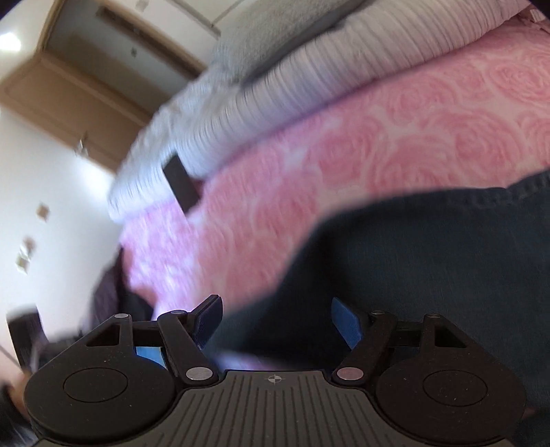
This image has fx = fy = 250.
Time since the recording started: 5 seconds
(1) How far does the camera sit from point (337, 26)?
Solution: 32.2 centimeters
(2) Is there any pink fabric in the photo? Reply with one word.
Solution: Yes
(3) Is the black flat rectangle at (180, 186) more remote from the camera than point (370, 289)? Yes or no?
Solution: Yes
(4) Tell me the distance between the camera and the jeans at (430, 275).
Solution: 21.5 centimeters
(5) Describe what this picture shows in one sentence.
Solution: A black gripper reaches over a bed with a pink patterned sheet, where dark clothing, a small black rectangular object and some pale bedding are lying.
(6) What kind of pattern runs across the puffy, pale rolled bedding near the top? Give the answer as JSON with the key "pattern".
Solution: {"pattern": "stripes"}
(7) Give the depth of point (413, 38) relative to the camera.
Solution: 25.6 centimeters
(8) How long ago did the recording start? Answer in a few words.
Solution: 5 seconds ago
